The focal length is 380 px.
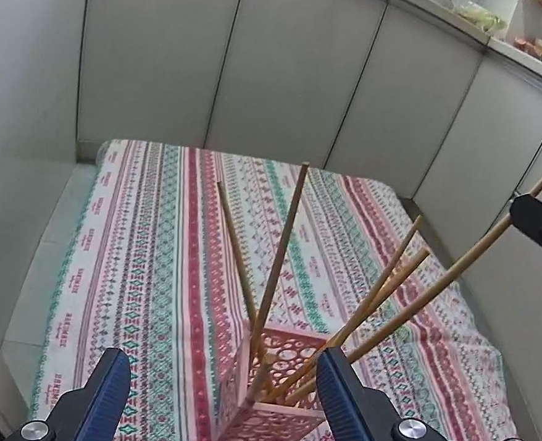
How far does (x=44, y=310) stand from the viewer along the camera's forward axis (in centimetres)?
69.5

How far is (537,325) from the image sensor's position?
79.0 cm

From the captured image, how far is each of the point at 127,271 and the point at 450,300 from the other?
511 mm

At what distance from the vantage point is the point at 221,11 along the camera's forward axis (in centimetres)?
90.5

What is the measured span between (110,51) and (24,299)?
0.694m

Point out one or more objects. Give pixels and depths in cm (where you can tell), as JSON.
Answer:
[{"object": "pink perforated holder", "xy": [273, 398]}, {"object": "striped patterned cloth", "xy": [163, 274], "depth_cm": 43.9}]

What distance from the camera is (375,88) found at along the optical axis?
111.8 cm

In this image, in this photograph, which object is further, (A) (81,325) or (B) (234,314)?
(B) (234,314)

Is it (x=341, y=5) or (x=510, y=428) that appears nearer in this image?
(x=510, y=428)

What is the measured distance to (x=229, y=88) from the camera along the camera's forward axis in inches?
41.46

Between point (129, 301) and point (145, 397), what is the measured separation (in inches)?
4.69

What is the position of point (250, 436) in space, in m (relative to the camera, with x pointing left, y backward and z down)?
(0.013, -0.284, 0.182)

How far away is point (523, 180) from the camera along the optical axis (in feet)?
3.001

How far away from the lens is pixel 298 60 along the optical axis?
103.0 centimetres

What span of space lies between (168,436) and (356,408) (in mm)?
268

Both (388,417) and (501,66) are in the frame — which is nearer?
(388,417)

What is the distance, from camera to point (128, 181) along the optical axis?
565 millimetres

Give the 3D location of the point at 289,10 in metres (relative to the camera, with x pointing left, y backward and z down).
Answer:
(-0.066, -0.932, -0.578)
